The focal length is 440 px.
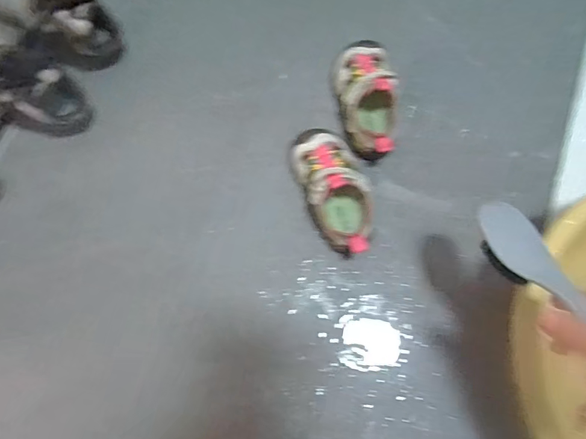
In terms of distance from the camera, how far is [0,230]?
1.827ft

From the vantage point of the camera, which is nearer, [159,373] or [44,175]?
[159,373]

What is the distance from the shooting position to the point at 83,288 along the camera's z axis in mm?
543

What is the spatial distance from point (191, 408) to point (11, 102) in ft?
1.32

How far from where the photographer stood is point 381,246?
0.53 metres

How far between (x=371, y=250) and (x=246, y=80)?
286 mm

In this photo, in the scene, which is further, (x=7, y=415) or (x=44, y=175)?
(x=44, y=175)

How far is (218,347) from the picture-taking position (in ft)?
1.69

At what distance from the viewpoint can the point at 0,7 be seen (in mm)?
496

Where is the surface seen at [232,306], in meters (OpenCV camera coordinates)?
(-0.071, 0.103, 0.526)

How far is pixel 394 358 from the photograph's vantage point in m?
0.51

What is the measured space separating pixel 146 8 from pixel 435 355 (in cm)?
59.1

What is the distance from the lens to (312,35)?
629 millimetres

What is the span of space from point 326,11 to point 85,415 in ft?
2.00

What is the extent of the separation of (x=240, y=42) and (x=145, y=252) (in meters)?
0.32

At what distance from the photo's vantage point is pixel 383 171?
57.0 centimetres

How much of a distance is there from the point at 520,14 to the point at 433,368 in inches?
18.57

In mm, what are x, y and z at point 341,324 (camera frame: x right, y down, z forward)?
(57, 123, 516)

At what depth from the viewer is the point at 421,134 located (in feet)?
1.88

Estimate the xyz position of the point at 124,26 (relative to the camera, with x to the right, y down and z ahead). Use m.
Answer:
(-0.229, -0.264, 0.602)

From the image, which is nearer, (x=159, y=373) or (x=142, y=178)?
(x=159, y=373)
